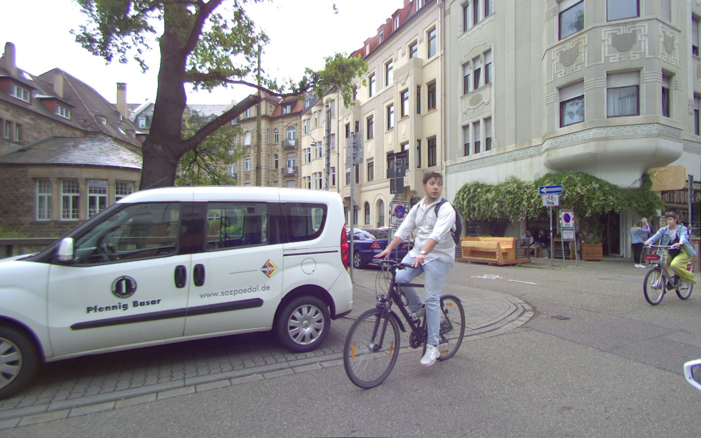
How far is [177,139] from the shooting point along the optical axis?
35.5 feet

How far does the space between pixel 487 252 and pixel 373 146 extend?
57.5ft

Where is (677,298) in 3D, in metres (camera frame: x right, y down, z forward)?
(6.26, 1.42, 6.93)

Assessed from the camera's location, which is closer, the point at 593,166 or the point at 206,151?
the point at 206,151

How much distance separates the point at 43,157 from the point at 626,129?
30679 mm

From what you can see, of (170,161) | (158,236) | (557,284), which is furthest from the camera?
(170,161)

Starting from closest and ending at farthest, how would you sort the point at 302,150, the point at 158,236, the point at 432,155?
the point at 158,236 → the point at 432,155 → the point at 302,150

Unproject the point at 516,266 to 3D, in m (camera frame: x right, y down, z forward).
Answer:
(5.80, 1.55, 12.81)

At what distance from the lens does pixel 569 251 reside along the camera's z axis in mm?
15400

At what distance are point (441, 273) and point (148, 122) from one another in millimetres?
10336

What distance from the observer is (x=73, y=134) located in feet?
87.2

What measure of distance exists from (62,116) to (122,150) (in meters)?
8.40

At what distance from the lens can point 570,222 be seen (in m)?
15.7

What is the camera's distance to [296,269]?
159 inches

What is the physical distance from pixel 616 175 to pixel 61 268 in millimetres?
17606

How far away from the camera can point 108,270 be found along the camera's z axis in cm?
327

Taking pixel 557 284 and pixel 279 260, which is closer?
pixel 279 260

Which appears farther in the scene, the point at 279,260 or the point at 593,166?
the point at 593,166

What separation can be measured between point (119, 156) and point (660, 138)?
96.6 ft

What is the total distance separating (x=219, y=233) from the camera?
3725 millimetres

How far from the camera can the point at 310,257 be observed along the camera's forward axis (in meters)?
4.12

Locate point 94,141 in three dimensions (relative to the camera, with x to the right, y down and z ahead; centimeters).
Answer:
(-1815, -538, 2515)

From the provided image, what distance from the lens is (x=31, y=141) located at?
81.8 ft
